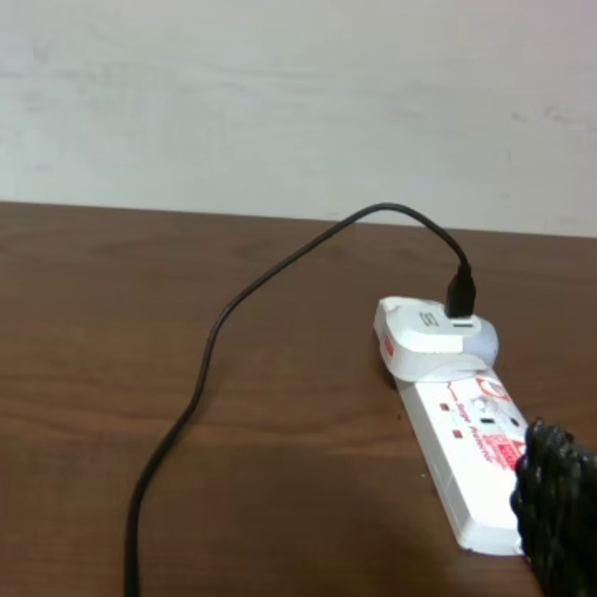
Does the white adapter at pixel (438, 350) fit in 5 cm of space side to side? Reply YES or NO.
NO
